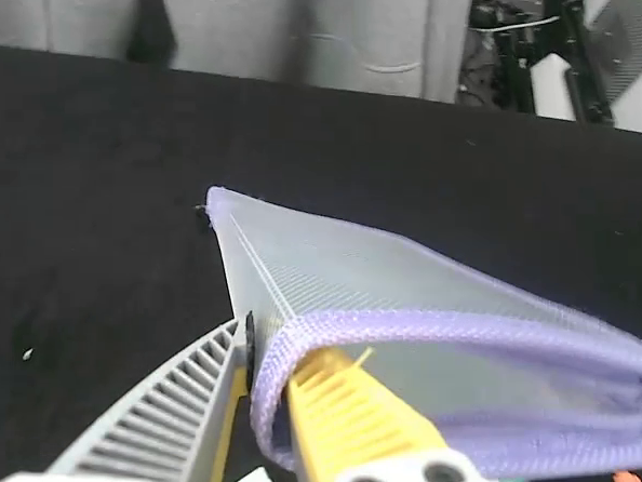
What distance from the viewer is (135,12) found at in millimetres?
550

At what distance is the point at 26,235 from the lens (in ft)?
1.43

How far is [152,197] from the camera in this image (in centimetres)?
45.5

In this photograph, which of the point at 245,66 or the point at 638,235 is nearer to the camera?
the point at 638,235

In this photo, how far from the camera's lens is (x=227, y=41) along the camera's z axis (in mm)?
560

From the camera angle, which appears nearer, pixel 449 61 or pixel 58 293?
pixel 58 293

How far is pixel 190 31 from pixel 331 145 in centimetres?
22.5

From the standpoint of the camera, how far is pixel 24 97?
1.765ft

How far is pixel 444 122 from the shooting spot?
0.49 metres

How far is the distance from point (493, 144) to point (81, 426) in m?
0.42

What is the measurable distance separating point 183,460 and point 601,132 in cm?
50.4

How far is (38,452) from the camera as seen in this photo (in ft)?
1.10

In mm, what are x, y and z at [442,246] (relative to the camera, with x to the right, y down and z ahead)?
(102, 5, 410)

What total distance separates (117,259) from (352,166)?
0.745 feet

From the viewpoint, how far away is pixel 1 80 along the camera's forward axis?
55.8 centimetres

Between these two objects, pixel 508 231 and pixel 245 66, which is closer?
pixel 508 231

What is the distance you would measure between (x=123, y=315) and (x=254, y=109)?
0.24 metres

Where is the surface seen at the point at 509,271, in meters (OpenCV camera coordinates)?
(0.151, 0.025, 0.394)

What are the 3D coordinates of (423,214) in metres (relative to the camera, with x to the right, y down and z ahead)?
(0.090, -0.023, 0.429)

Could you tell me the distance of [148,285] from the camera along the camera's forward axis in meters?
0.40

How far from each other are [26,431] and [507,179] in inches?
17.16
